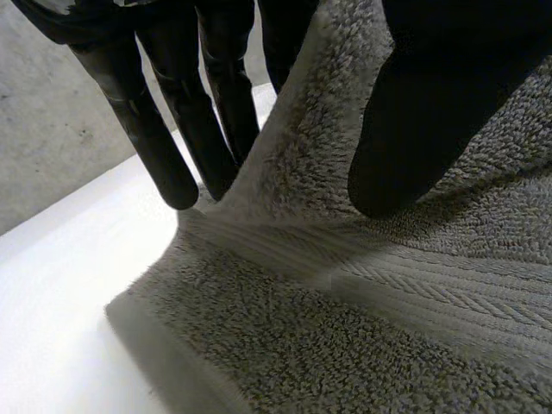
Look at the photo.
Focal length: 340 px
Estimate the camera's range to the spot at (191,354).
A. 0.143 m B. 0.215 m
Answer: A. 0.143 m
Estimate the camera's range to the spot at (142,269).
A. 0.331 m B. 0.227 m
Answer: B. 0.227 m
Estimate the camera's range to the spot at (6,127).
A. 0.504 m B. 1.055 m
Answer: A. 0.504 m
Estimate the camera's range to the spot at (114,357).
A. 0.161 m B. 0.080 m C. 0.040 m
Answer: A. 0.161 m
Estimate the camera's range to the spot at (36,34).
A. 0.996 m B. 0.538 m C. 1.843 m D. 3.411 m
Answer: B. 0.538 m
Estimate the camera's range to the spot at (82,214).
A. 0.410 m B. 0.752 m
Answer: A. 0.410 m
